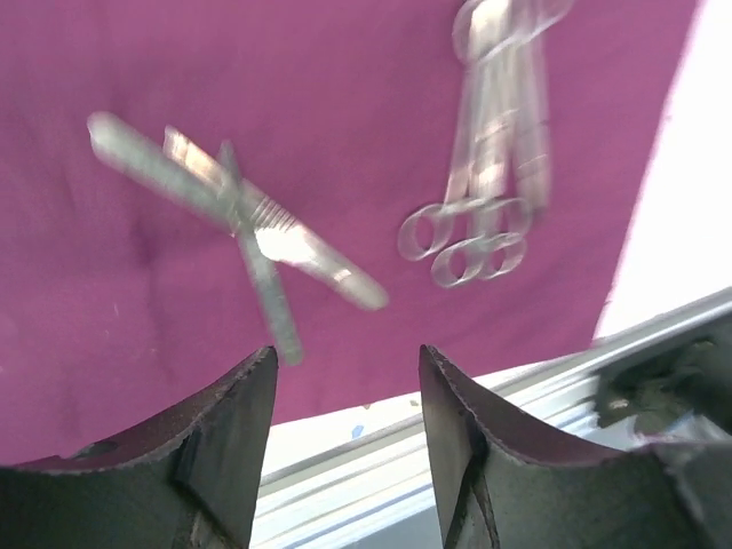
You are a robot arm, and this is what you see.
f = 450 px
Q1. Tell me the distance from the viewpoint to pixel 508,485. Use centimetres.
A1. 6.0

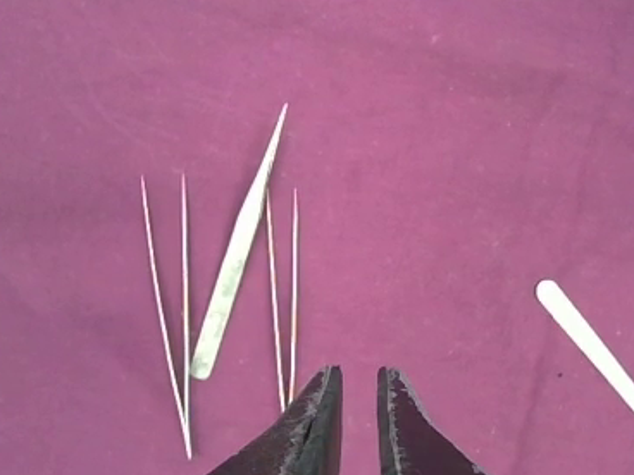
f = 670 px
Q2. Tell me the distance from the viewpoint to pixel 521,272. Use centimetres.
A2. 32.1

